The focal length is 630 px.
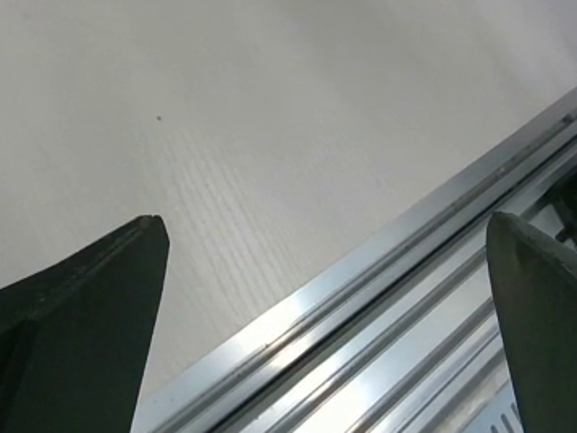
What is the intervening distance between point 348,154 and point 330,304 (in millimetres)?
92

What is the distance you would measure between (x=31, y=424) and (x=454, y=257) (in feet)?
1.180

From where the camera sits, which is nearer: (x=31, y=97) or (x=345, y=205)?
(x=31, y=97)

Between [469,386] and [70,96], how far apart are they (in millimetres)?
293

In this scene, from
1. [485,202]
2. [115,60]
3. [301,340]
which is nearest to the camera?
[115,60]

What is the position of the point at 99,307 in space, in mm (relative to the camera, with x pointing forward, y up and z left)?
(111, -15, 32)

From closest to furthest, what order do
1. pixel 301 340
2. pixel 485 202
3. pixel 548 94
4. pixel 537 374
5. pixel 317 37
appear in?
1. pixel 537 374
2. pixel 301 340
3. pixel 317 37
4. pixel 485 202
5. pixel 548 94

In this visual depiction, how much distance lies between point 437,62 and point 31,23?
10.34 inches

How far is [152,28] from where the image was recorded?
0.343 metres

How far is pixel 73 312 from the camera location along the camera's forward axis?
0.100m

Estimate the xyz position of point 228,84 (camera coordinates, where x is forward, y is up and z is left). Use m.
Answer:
(0.359, 0.076, 0.034)

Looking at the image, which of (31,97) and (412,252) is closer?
(31,97)

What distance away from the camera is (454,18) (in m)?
0.447

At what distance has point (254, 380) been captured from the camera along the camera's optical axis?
34.7cm

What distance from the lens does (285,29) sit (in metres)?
0.381

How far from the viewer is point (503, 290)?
0.135m

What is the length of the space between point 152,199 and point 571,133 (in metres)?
0.342

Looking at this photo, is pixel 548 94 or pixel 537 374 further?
pixel 548 94

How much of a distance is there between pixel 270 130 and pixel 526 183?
0.209 meters

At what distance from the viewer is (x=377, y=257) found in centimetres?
39.0

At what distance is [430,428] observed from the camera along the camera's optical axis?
0.387m

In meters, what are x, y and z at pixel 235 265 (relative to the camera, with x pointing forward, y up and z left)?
(0.348, -0.026, 0.028)

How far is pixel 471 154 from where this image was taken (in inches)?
17.12
